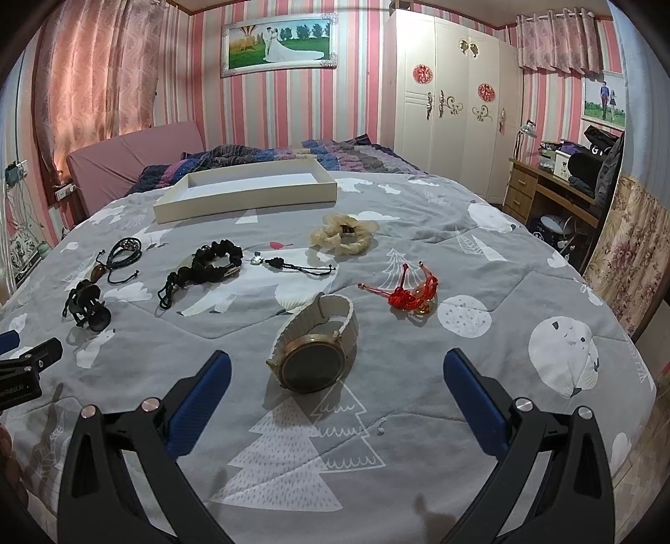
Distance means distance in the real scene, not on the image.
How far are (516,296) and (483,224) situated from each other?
19.5 cm

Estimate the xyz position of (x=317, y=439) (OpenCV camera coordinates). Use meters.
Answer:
(-0.011, 0.096, 0.129)

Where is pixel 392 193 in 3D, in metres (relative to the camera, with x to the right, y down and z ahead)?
(0.110, -0.160, 0.480)

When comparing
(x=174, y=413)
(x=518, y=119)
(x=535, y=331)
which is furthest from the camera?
(x=518, y=119)

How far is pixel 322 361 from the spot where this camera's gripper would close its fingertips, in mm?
29

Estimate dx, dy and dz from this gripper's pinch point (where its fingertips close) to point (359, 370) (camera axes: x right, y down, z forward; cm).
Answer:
(1.5, 3.1, 4.3)

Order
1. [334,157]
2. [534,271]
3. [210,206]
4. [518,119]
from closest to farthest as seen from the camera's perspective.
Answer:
[534,271] → [210,206] → [334,157] → [518,119]

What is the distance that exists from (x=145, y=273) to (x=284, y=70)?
308.0cm

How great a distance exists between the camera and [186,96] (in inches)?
85.45

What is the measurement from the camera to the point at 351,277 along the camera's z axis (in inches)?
10.21

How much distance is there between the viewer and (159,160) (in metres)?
1.780

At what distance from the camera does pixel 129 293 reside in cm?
22.3

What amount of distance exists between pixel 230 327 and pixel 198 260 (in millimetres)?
110

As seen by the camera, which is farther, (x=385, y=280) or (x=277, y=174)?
(x=277, y=174)

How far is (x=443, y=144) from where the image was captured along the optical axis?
7.492 ft

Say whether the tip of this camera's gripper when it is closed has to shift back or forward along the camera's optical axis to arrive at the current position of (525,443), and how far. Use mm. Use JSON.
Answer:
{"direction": "back", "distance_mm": 84}

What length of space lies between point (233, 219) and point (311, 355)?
1.000ft

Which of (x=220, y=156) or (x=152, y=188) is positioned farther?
(x=220, y=156)

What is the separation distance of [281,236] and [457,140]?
2.731m

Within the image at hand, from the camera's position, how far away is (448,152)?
233.6cm

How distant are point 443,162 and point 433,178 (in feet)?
7.213

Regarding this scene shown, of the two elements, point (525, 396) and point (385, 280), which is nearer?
point (525, 396)

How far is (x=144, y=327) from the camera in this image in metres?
0.188

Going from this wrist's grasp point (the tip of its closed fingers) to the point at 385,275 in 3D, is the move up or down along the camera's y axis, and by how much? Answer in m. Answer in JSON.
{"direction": "up", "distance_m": 0.036}

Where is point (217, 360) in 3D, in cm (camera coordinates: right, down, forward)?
(-5.0, 3.7, 9.8)

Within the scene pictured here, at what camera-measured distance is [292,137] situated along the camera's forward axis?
273.6 cm

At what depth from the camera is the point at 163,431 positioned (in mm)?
55
